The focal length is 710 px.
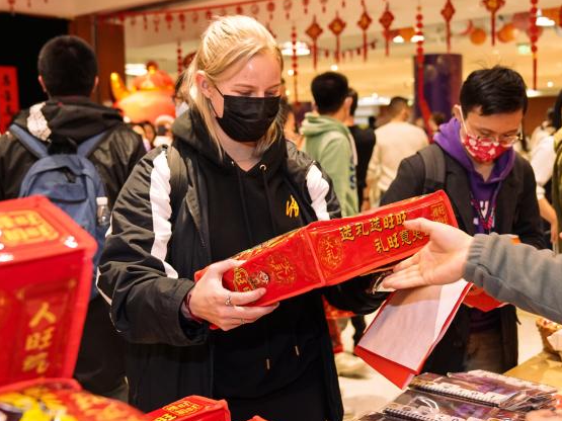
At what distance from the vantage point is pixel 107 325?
100 inches

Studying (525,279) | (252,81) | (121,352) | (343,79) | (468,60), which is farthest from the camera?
(468,60)

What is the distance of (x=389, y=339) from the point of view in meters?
1.60

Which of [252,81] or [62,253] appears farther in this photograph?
[252,81]

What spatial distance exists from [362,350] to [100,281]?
620 millimetres

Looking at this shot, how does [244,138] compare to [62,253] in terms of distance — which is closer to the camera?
[62,253]

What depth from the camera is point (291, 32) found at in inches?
375

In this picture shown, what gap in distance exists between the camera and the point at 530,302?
1.19 metres

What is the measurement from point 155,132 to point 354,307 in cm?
487

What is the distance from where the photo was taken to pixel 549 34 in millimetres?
11646

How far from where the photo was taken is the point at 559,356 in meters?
2.16

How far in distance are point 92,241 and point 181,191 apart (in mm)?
904

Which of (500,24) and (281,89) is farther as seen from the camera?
(500,24)

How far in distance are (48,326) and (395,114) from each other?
625cm

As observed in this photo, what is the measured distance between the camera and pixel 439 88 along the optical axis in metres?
11.0

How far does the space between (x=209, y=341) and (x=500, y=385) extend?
68 cm

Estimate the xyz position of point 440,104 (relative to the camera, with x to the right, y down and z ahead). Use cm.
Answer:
(252, -166, 1094)

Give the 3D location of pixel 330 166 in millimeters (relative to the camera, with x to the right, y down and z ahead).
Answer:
(320, -281, 4497)

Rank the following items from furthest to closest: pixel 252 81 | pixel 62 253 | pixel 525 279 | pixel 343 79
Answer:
pixel 343 79 > pixel 252 81 > pixel 525 279 > pixel 62 253

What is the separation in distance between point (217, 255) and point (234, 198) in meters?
0.14

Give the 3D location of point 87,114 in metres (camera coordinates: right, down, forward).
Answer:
(-0.70, -0.35, 2.66)

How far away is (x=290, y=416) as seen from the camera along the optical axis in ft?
5.55

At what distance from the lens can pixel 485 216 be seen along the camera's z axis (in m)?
2.34
